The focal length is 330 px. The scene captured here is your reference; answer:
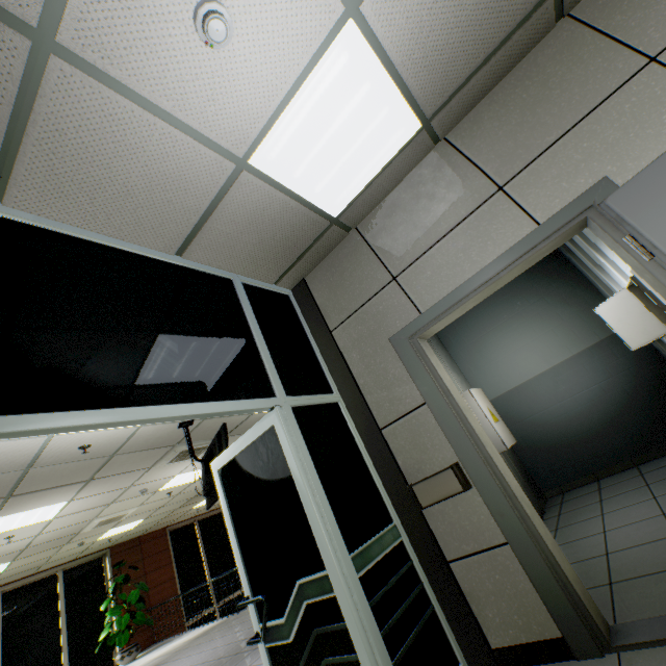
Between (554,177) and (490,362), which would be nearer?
(554,177)

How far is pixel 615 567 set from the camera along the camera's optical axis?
2518 mm

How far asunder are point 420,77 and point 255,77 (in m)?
1.11

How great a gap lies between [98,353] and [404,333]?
2033 millimetres

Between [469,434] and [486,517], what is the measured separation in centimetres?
54

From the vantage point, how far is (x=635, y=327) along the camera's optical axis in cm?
307

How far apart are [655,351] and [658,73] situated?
158 inches

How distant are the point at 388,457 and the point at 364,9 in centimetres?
285

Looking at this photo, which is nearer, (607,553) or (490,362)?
(607,553)

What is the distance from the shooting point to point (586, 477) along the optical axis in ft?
15.8

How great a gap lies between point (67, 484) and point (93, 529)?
13.6 ft

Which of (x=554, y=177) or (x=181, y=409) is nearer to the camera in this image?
(x=181, y=409)

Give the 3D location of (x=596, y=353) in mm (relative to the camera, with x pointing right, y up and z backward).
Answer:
(3884, -299, -4902)

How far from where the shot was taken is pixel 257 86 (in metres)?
1.83

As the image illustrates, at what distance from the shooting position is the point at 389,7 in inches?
70.2

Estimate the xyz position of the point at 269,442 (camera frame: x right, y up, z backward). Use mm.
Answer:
(-455, -781, -2369)

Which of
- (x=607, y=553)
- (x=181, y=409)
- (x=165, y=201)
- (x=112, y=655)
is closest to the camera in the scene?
(x=181, y=409)

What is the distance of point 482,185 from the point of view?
2469 millimetres

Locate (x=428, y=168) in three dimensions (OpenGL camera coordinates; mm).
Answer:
(786, 1361, -2748)

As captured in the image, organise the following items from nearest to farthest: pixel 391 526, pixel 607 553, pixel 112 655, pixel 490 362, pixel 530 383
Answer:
pixel 391 526 → pixel 607 553 → pixel 530 383 → pixel 490 362 → pixel 112 655

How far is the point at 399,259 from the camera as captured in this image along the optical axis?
2.82 m

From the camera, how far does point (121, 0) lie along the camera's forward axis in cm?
136

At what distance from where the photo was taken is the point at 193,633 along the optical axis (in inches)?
358
